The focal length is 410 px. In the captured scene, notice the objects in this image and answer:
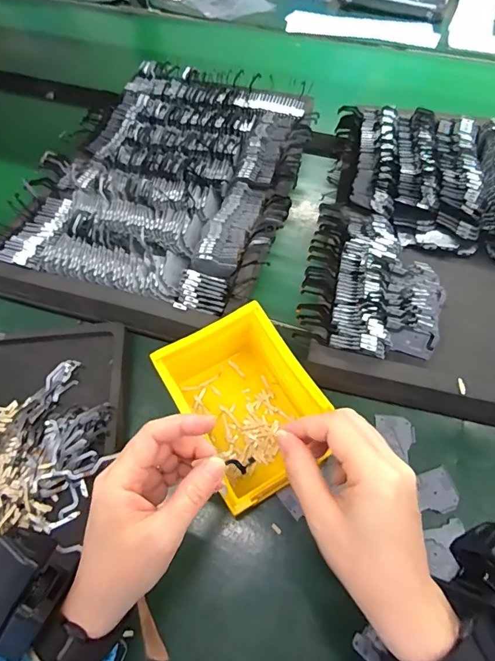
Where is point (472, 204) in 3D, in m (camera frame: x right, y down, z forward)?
(0.254, -0.142, 0.465)

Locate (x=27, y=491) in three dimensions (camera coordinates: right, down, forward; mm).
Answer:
(-183, 133, 344)

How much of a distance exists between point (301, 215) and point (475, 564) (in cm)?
40.5

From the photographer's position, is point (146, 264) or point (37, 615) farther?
point (146, 264)

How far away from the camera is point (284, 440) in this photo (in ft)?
0.84

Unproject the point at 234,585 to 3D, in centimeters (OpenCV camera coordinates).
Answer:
(-1.1, 20.0, 33.3)

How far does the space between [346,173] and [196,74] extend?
28.0 cm

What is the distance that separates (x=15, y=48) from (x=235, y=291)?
5.028 feet

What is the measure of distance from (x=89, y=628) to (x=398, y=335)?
1.043 ft

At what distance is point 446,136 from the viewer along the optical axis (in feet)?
1.69

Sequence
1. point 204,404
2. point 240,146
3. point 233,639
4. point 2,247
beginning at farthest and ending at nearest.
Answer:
1. point 240,146
2. point 2,247
3. point 204,404
4. point 233,639

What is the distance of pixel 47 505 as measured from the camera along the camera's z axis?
13.55 inches

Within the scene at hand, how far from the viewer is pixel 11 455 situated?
0.36 metres

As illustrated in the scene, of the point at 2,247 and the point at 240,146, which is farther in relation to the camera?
the point at 240,146

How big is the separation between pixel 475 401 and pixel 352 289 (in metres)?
0.14

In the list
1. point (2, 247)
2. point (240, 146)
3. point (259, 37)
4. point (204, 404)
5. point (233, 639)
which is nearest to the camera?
point (233, 639)

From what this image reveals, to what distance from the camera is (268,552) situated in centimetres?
34.1

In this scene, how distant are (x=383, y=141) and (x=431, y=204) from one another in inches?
4.28

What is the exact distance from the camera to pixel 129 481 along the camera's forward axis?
236mm

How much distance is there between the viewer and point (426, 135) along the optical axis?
0.51 m

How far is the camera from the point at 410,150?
1.648 ft

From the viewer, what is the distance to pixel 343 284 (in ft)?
1.33

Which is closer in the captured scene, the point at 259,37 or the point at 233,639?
the point at 233,639
